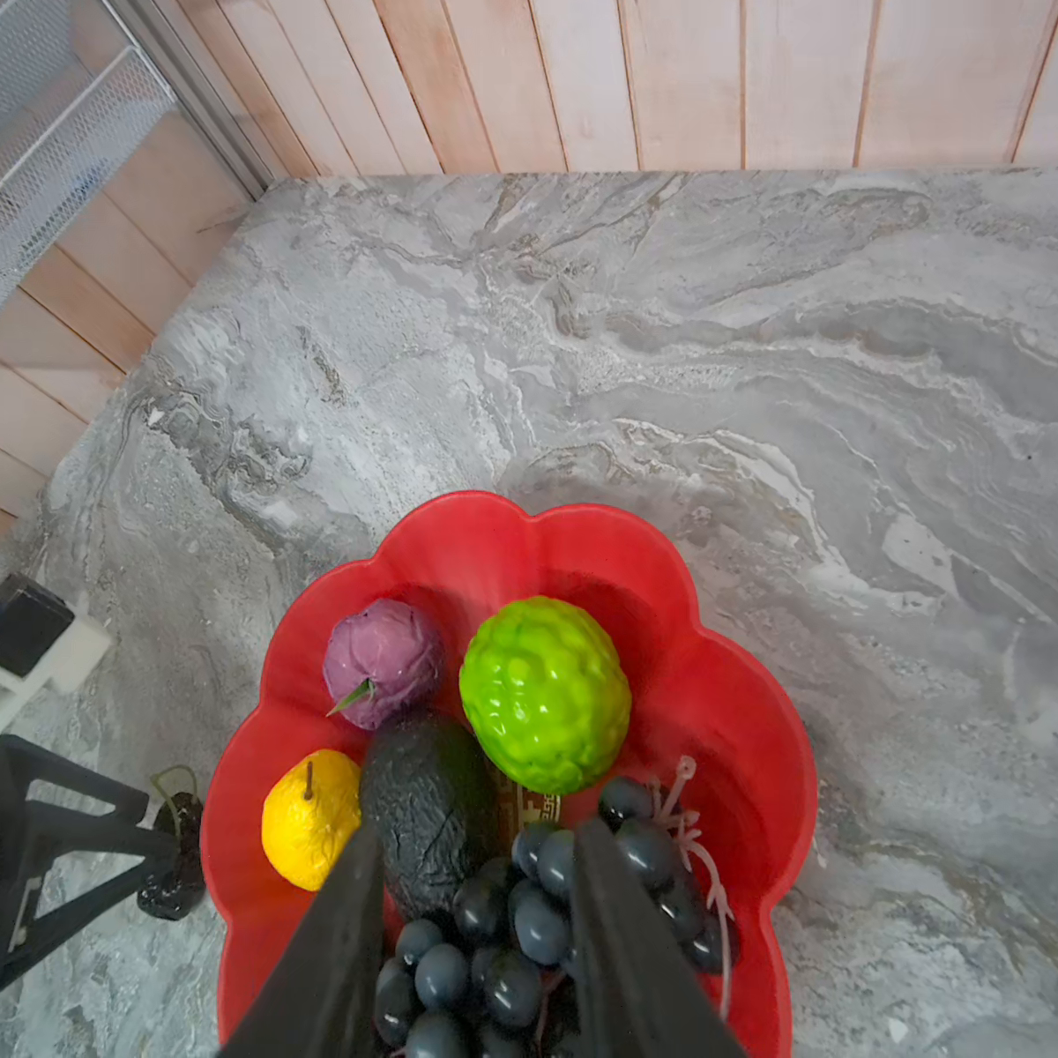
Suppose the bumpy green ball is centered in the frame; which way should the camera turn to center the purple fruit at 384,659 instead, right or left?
left

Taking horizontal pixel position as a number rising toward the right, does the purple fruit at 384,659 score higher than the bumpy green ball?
no

